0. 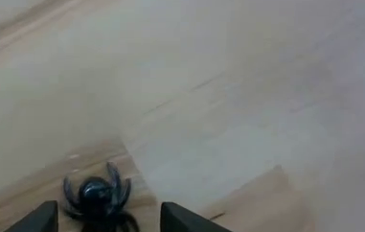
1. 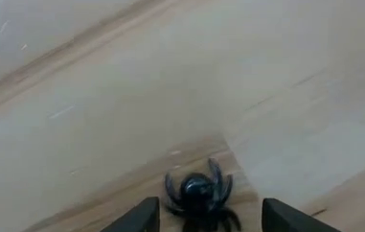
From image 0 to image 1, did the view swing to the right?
no
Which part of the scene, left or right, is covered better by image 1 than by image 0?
left
